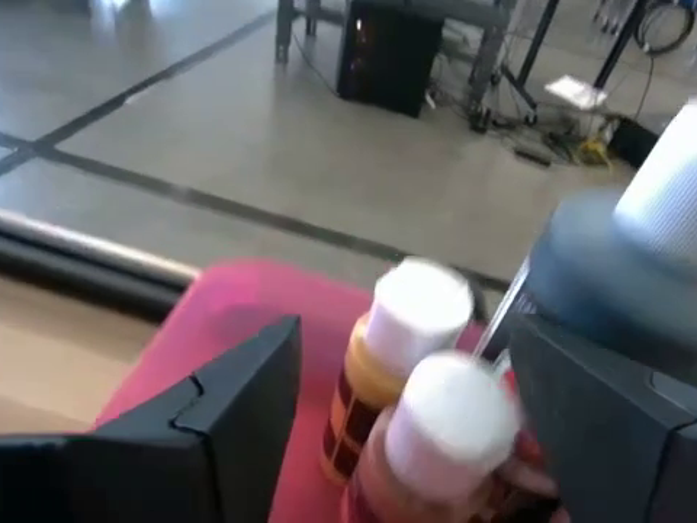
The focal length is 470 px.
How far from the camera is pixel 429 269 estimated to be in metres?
0.134

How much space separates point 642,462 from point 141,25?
3.309 m

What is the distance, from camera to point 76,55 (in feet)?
7.737

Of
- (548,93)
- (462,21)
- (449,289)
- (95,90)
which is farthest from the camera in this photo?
(548,93)

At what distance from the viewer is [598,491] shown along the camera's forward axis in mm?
72

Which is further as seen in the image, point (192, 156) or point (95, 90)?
point (95, 90)

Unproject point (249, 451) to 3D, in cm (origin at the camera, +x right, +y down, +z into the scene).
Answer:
(-1.5, 2.9, 7.3)

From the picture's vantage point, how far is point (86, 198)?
1591mm

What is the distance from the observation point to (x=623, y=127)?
2503mm

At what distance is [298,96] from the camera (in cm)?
243.5

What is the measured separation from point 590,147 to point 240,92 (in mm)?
1880

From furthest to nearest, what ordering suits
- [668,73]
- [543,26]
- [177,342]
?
1. [668,73]
2. [543,26]
3. [177,342]

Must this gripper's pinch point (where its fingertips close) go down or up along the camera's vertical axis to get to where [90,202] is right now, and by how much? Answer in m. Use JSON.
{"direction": "up", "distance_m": 0.211}

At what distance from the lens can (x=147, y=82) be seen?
227.7 centimetres

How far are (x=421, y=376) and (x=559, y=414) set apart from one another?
3.3cm

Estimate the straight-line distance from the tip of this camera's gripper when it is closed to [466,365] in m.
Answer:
0.014

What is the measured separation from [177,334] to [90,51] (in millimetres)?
2816

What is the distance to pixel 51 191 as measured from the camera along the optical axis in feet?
5.229

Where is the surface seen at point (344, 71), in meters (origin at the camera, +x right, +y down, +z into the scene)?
(-0.016, -0.976, 2.420)

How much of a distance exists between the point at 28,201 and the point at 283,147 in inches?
37.05

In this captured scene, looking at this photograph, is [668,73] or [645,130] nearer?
[645,130]

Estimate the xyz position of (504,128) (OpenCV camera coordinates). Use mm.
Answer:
(866, -736, 2558)

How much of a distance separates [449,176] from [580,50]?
2.552m

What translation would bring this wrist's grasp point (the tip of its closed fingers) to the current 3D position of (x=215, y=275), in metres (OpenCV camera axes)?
(-0.062, -0.013, 0.058)

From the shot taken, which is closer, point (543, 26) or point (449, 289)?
point (449, 289)

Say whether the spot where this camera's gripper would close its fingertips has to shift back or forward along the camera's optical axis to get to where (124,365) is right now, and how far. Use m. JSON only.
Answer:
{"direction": "forward", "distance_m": 0.100}

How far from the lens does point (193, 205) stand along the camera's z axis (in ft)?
5.430
